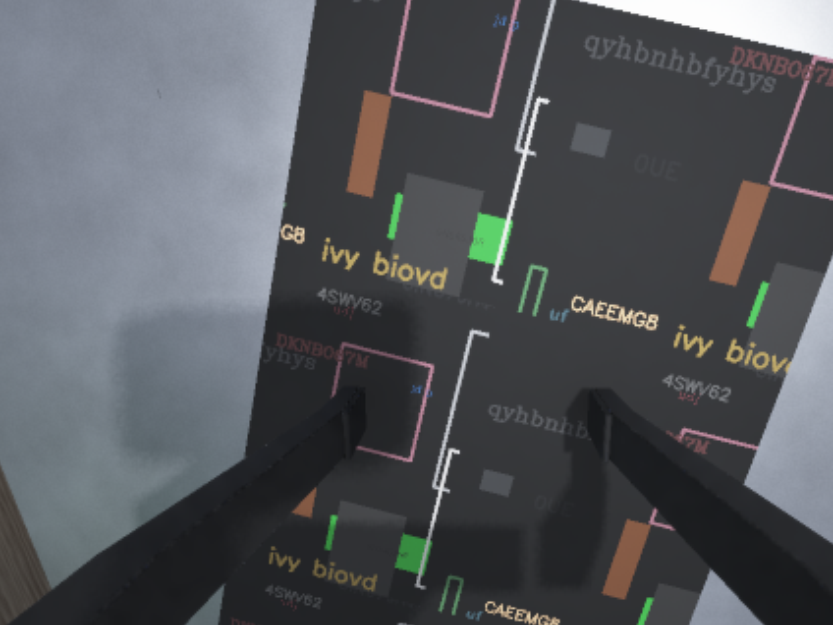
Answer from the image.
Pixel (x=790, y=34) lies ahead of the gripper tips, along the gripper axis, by one inch.
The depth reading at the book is six inches.
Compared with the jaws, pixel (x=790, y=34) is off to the right.
